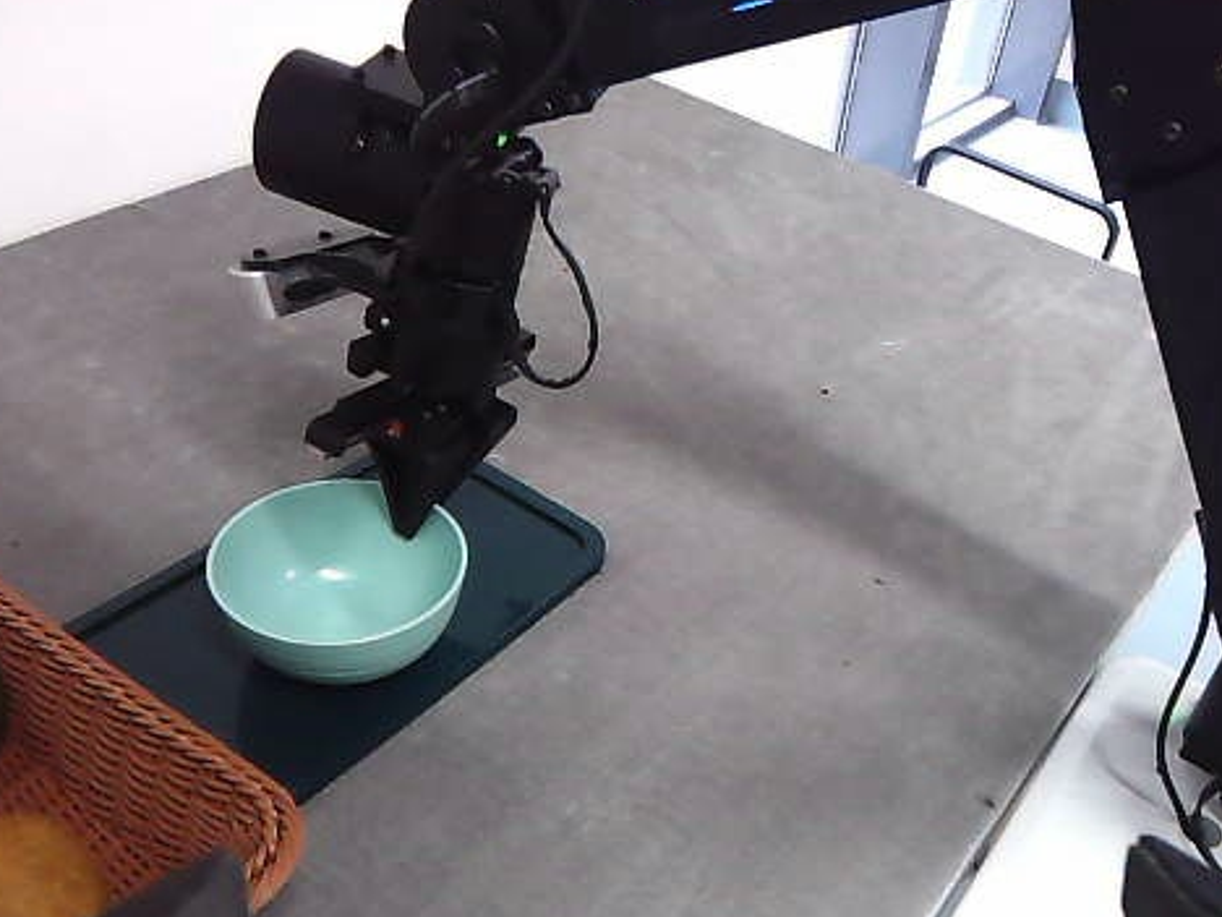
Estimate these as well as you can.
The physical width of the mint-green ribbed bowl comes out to 12.1 cm.
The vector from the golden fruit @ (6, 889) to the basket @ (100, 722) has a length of 8.7 cm.
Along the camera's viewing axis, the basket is 49.7 cm out.
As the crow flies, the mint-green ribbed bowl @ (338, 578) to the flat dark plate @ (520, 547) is 10.5 cm.
